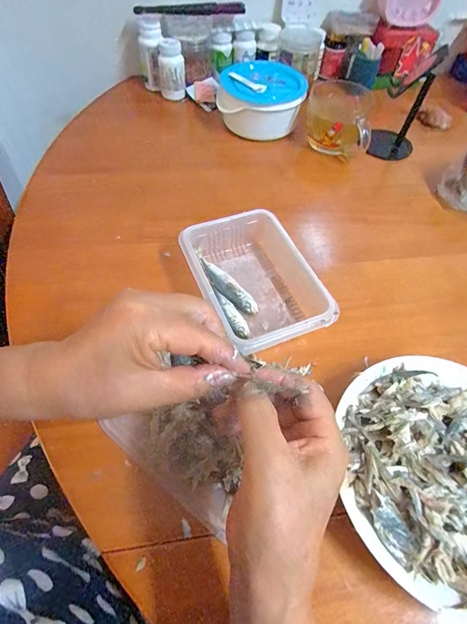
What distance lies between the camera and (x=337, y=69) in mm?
791

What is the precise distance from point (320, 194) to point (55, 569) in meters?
0.57

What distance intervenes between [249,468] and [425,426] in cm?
19.9

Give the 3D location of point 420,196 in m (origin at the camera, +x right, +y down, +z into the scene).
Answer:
(0.310, -0.192, 0.555)

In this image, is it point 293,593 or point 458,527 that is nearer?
point 293,593

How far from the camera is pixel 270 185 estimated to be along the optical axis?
1.774 ft

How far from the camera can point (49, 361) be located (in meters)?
0.20

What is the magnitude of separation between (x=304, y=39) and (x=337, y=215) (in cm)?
50.2

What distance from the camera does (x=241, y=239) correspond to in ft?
1.48

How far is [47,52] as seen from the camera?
2.365 feet

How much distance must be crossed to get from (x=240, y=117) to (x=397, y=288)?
407 millimetres

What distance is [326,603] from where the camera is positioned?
0.852ft

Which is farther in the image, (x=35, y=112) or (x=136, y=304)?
(x=35, y=112)

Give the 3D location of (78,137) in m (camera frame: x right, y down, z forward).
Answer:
(-0.278, -0.313, 0.599)

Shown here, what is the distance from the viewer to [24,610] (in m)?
0.23

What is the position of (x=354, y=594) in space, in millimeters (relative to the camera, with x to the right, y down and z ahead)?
(95, 223, 263)

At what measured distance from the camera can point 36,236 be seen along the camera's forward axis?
0.46m

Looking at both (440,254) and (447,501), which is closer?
(447,501)

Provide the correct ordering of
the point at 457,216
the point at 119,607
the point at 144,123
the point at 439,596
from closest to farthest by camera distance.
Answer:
the point at 439,596 < the point at 119,607 < the point at 457,216 < the point at 144,123

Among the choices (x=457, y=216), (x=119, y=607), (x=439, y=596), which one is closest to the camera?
(x=439, y=596)

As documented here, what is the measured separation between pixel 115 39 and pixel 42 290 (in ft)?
2.19

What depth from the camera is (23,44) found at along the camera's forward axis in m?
0.68

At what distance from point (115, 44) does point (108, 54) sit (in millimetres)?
34
